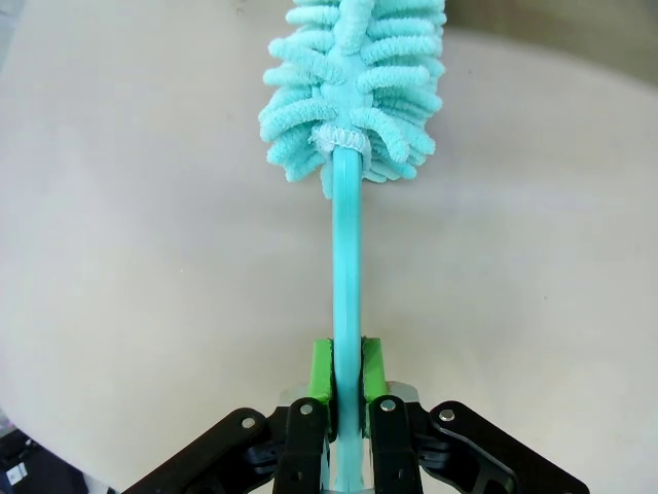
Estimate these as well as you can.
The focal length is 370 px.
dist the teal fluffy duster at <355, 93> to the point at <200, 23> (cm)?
17.3 cm
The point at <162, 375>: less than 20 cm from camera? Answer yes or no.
No
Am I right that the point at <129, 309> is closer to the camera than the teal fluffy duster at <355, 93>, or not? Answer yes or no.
No
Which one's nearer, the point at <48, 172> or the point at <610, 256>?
The point at <610, 256>
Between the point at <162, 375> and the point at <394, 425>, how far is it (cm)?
20.8 cm
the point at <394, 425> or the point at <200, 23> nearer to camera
The point at <394, 425>
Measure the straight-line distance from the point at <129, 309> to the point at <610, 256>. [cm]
32.8 cm
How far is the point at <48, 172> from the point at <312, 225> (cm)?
23.9 cm
